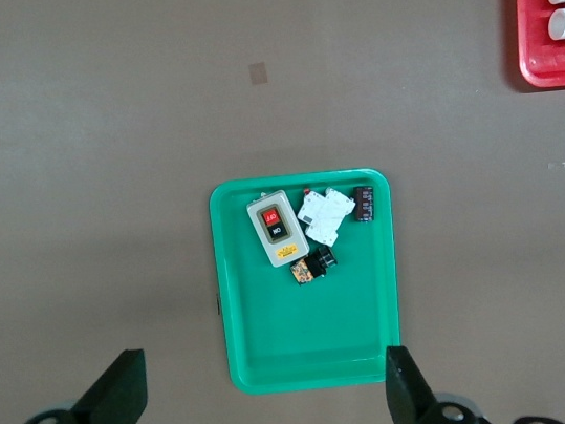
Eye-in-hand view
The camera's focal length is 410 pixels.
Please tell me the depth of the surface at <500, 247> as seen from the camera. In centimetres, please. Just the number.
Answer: 62.7
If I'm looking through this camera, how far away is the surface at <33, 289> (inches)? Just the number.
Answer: 25.4
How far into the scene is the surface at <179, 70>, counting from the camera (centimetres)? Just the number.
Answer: 59.2
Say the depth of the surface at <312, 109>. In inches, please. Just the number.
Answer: 23.6
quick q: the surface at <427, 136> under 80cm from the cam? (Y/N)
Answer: Y.
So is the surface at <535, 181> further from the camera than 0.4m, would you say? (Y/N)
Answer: Y.
